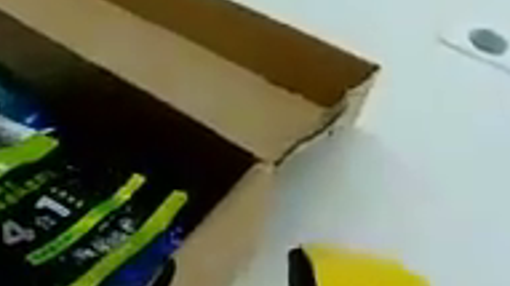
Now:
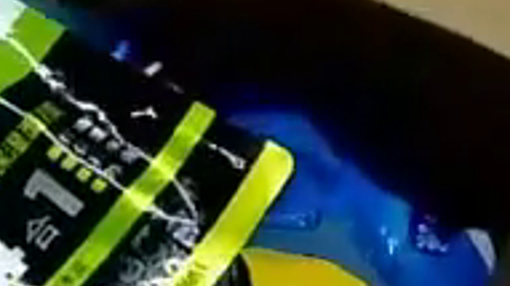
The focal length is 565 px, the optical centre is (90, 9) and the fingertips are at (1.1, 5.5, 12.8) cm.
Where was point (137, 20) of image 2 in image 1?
[40, 100]
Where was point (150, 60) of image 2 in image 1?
[48, 124]
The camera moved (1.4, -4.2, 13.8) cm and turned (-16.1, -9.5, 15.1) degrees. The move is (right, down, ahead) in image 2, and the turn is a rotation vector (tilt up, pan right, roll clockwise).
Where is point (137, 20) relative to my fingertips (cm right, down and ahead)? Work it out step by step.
Same point in image 1: (40, 100)
Lens distortion: small
Without the rotation = (40, 100) rotated by (16.1, 9.5, -15.1) degrees = (138, -61)
Disparity in y = -61 - 20 = -81 px
Pixels from centre = -61 - 9 = -70 px
Depth = (focal length · move down - pixels from centre · move ahead) / disparity = (565 · (-4.2) - (-70) · 13.8) / (-81) = (-2373 - (-966)) / (-81) = -1407 / (-81) = 17.4 cm
Right of the camera = (x - centre x) · depth / focal length = (137 - 90) · 17.4 / 565 = 1.4 cm
Down from the camera = (y - centre y) · depth / focal length = (20 - 9) · 17.4 / 565 = 0.3 cm
Offset = (right, down, depth) - fingertips = (1.4, 0.3, 17.4) - (1.1, 5.5, 12.8) = (0.3, -5.2, 4.6) cm
Would the fingertips close on that exact spot? no
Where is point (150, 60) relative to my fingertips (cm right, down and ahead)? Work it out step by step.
Same point in image 1: (48, 124)
Lens distortion: small
Without the rotation = (48, 124) rotated by (16.1, 9.5, -15.1) degrees = (152, -40)
Disparity in y = -40 - 60 = -100 px
Pixels from centre = -40 - 9 = -49 px
Depth = (focal length · move down - pixels from centre · move ahead) / disparity = (565 · (-4.2) - (-49) · 13.8) / (-100) = (-2373 - (-676.2)) / (-100) = -1696.8 / (-100) = 17.0 cm
Right of the camera = (x - centre x) · depth / focal length = (150 - 90) · 17.0 / 565 = 1.8 cm
Down from the camera = (y - centre y) · depth / focal length = (60 - 9) · 17.0 / 565 = 1.5 cm
Offset = (right, down, depth) - fingertips = (1.8, 1.5, 17.0) - (1.1, 5.5, 12.8) = (0.7, -4.0, 4.2) cm
Would the fingertips close on that exact spot? no
